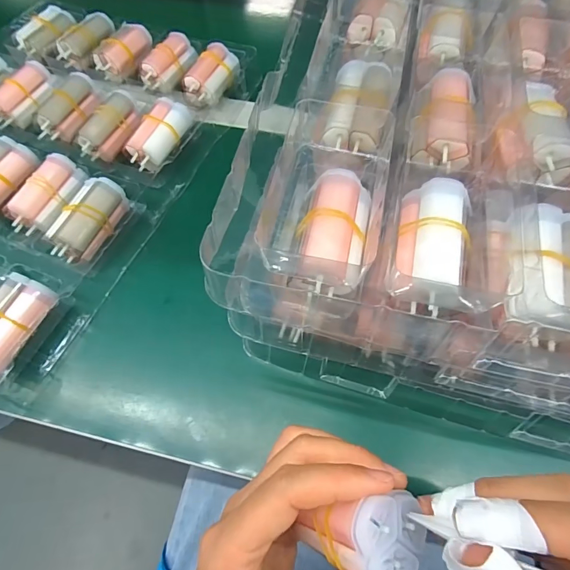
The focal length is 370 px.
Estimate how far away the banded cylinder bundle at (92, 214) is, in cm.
28.9
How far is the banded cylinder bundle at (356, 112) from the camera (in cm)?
23.4
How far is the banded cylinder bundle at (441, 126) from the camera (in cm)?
23.3
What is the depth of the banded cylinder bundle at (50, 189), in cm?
30.1
